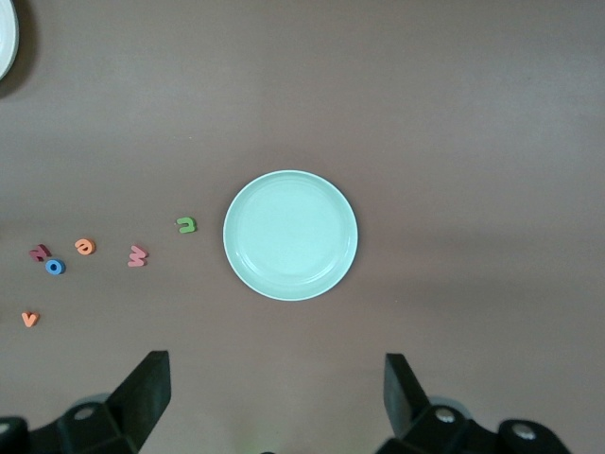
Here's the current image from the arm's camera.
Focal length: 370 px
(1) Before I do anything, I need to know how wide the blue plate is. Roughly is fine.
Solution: It measures about 20 centimetres.
